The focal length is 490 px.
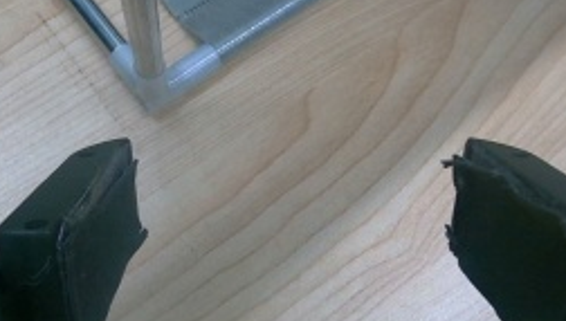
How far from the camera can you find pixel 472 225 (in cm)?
9.7

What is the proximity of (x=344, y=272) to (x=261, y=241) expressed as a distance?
0.03m

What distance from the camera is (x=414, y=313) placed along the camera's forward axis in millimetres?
184

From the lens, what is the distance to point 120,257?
0.09 meters

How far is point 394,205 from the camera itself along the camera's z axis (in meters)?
0.20

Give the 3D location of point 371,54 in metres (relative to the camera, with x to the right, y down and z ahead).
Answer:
(0.039, -0.046, 0.218)

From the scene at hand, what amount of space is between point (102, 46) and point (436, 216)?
15.3 cm

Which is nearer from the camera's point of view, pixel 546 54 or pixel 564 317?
pixel 564 317

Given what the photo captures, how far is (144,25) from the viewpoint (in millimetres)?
140

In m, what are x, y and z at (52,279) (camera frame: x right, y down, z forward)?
(-0.035, 0.018, 0.071)

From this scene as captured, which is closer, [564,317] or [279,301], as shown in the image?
[564,317]

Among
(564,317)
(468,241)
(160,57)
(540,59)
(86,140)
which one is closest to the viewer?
(564,317)

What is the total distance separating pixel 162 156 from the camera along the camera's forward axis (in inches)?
7.39

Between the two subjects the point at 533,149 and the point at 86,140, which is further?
the point at 533,149

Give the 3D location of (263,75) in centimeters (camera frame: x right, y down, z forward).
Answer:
(-0.8, -3.5, 20.6)

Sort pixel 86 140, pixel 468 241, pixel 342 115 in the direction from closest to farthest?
pixel 468 241, pixel 86 140, pixel 342 115

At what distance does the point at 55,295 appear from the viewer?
0.234 ft

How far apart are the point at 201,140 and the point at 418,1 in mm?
122

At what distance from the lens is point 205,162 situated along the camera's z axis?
0.19 m

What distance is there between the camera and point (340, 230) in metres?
0.19

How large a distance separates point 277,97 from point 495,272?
12.8 cm

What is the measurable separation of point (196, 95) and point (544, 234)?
0.15 meters

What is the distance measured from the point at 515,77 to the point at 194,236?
16.0 cm
